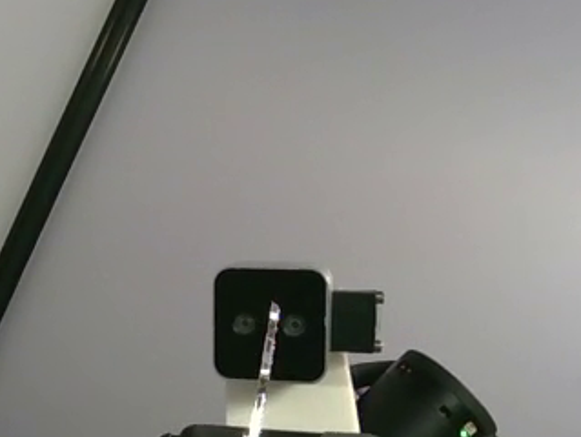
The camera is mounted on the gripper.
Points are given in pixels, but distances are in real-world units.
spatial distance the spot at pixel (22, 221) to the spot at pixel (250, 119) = 344 mm
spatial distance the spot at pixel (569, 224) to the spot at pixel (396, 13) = 325 mm
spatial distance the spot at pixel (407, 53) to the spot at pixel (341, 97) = 91 mm
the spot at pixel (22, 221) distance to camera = 966 mm
